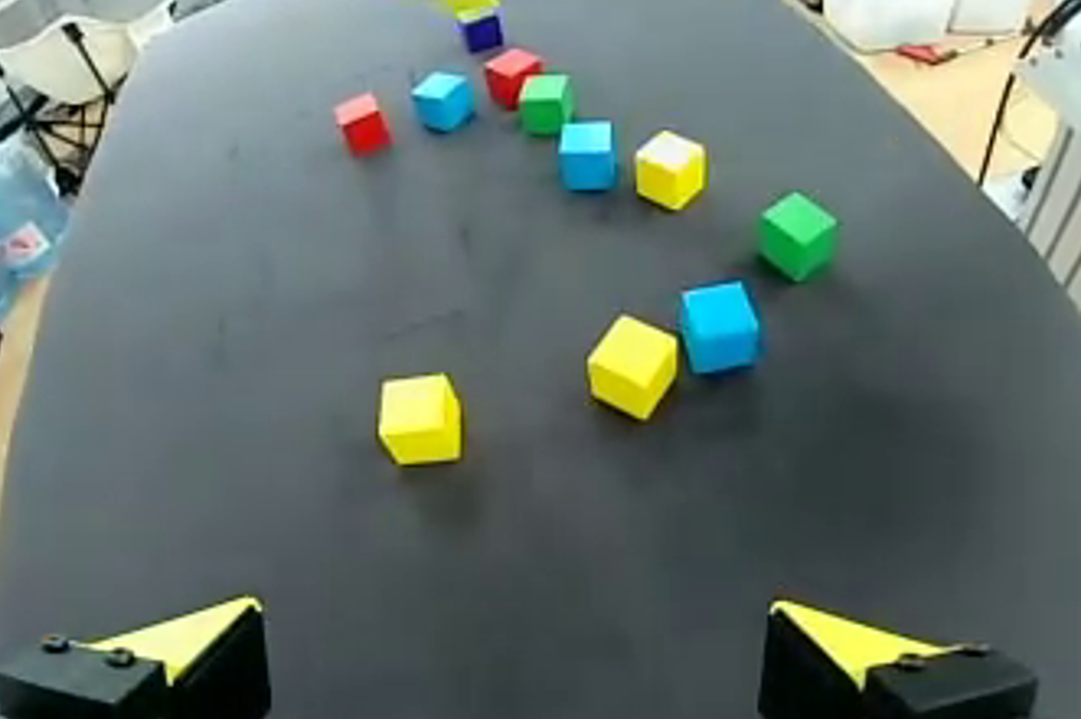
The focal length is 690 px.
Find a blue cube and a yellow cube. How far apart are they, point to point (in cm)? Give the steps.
Blue cube: pixel (723, 338), depth ≈ 30.6 cm
Yellow cube: pixel (635, 354), depth ≈ 30.6 cm
Offset across the image ≈ 4.2 cm
Depth offset = 30.6 − 30.6 = 0.0 cm
Total distance = √(offset across the image² + depth offset²) = √(4.2² + 0.0²) = 4.2 cm
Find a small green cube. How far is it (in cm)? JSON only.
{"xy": [550, 99], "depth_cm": 43.5}
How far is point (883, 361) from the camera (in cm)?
31.1
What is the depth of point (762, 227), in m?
0.348
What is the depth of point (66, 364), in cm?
42.3
